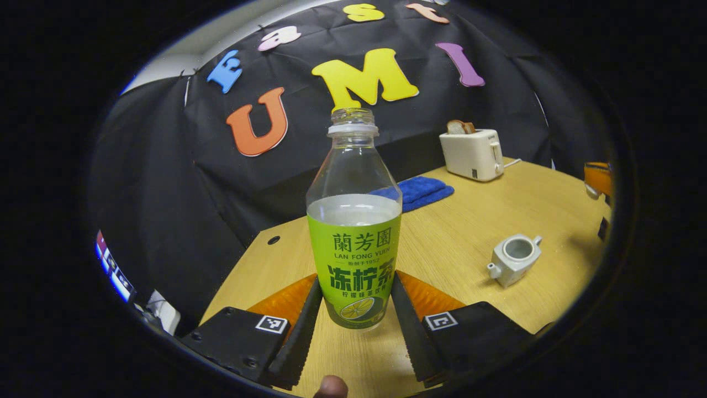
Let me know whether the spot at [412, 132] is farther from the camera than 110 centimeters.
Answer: No.
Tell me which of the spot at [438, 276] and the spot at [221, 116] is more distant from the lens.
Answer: The spot at [221, 116].
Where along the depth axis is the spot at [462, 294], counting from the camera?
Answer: Approximately 16.4 centimeters.
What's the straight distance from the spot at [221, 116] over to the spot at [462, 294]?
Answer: Approximately 102.0 centimeters.
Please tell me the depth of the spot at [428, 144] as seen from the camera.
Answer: Approximately 55.7 centimeters.
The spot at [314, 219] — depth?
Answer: Approximately 9.8 centimeters.
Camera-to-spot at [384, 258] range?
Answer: Approximately 10.0 centimeters.
